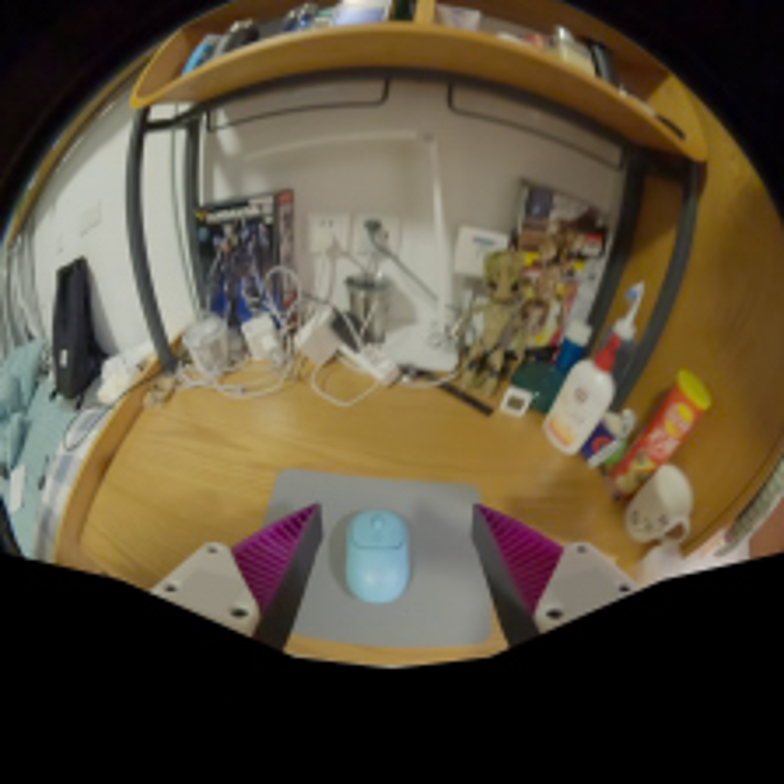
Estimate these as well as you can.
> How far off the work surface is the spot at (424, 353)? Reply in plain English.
Its height is 0.018 m.
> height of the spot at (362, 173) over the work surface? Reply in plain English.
It's 0.333 m up.
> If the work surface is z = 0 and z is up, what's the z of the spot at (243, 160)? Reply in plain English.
Its height is 0.386 m.
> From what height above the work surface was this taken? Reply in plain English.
The camera is at 0.342 m.
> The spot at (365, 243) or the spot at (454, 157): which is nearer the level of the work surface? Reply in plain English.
The spot at (365, 243) is lower.
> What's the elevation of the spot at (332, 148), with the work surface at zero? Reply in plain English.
Its height is 0.386 m.
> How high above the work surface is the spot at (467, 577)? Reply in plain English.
It's 0.000 m up.
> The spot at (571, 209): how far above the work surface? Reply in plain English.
It's 0.337 m up.
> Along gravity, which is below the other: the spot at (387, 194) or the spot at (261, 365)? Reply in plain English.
The spot at (261, 365) is lower.
